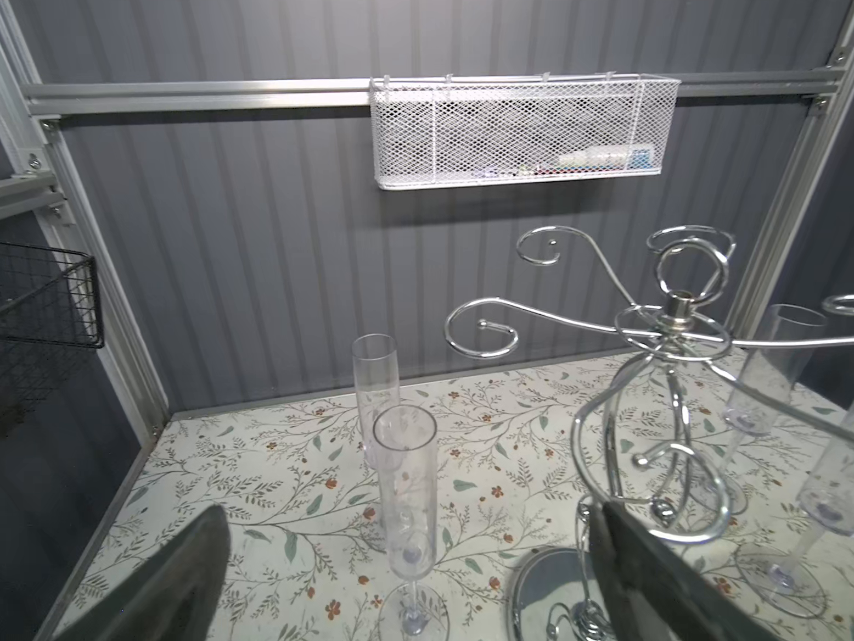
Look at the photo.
<question>How far past the fingertips, in the pointing direction, is the champagne flute at (x=415, y=618)?</question>
<answer>about 14.5 centimeters</answer>
<question>how far up or down should you move the gripper, in its own frame, to line up on the champagne flute at (x=415, y=618)?</question>
<answer>down 34.2 centimeters</answer>
